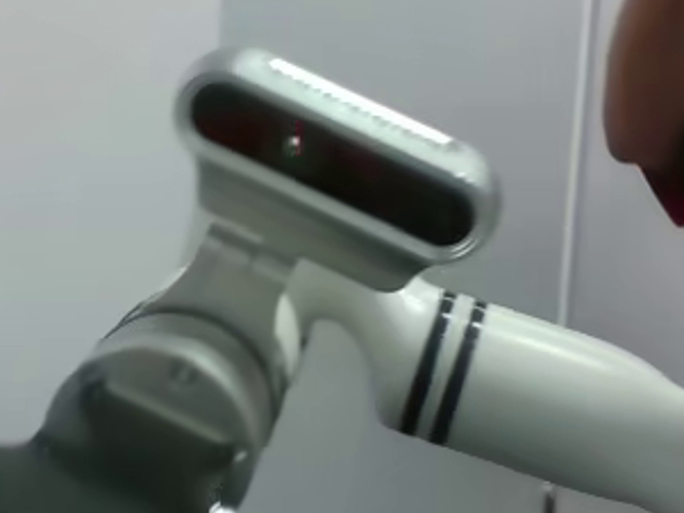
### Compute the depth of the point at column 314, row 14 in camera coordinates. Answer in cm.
Approximately 141.7 centimeters.

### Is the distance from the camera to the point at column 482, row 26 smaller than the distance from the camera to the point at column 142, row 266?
no

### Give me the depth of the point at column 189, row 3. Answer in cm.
Roughly 84.0 centimeters.

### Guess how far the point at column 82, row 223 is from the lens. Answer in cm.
That's 82.2 centimeters.

